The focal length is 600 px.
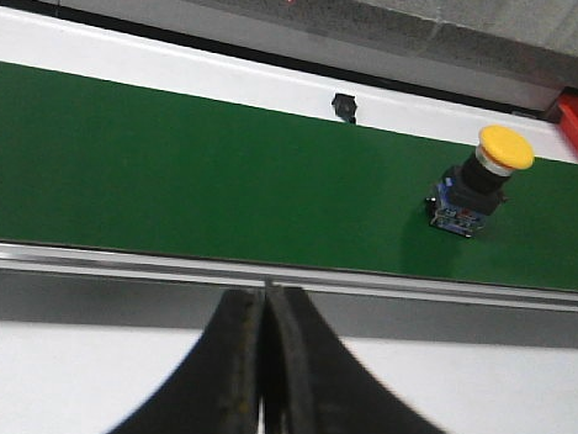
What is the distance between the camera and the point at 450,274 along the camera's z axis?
15.85 inches

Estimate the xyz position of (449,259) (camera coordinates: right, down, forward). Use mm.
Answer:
(107, 28, 412)

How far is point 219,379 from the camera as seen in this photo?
0.084 meters

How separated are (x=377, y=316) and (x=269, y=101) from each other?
0.816ft

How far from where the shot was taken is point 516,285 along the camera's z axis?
42.0 centimetres

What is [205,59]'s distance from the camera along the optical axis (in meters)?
0.604

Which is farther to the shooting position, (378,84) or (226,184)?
(378,84)

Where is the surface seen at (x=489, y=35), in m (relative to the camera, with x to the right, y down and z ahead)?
(0.215, -0.195, 0.653)

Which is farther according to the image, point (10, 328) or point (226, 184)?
point (226, 184)

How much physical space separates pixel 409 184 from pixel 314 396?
38.9 cm

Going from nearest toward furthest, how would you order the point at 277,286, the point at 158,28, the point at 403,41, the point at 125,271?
the point at 277,286
the point at 125,271
the point at 158,28
the point at 403,41

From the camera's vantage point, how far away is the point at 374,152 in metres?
0.468

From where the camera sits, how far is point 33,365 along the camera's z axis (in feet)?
1.104

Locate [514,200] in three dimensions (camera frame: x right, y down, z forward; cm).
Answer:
(17.8, -1.4, 49.0)

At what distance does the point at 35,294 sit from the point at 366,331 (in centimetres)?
22.7

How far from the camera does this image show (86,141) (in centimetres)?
36.8

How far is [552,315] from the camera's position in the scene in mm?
525

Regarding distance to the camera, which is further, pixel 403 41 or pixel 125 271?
pixel 403 41

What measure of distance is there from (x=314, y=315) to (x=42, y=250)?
0.789ft

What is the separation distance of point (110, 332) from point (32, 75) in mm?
175

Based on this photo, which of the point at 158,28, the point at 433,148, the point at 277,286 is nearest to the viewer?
the point at 277,286

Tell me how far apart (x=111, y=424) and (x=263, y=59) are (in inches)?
16.72

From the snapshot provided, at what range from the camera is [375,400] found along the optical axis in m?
0.079
